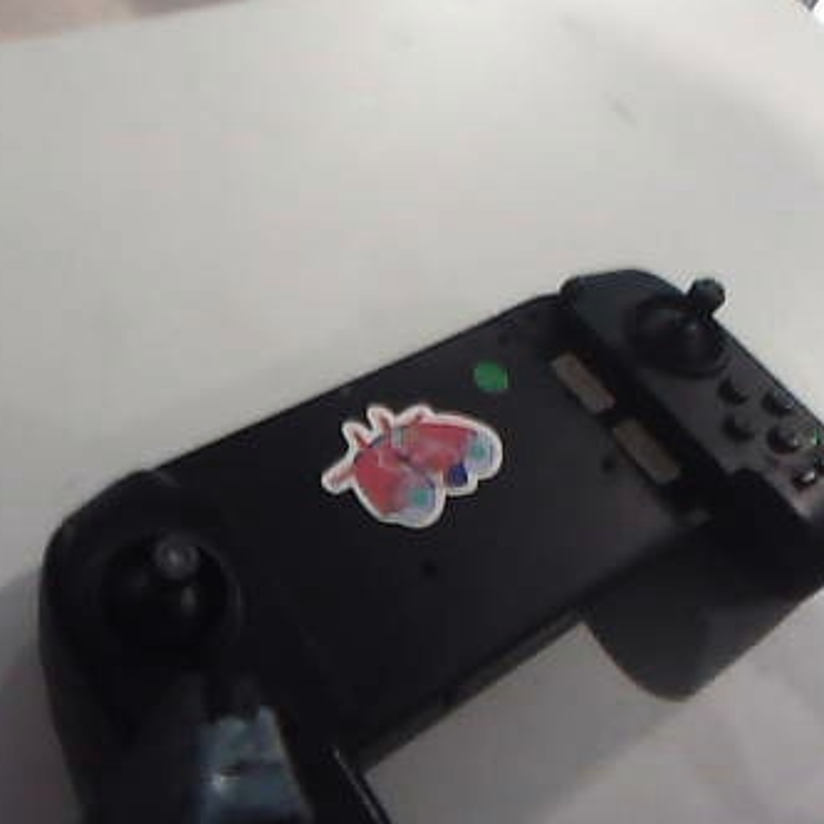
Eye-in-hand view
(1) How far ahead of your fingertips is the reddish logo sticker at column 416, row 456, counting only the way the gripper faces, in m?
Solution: approx. 0.168 meters
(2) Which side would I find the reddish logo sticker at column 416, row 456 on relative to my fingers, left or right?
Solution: right
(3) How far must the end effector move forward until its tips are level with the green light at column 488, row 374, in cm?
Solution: approx. 20.0 centimeters
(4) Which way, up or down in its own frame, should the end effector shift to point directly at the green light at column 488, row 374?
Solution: down
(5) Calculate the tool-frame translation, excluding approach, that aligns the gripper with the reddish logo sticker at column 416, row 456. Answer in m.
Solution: right 0.033 meters, then down 0.104 meters
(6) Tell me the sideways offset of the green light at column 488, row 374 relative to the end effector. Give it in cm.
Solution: right 5.5 centimeters
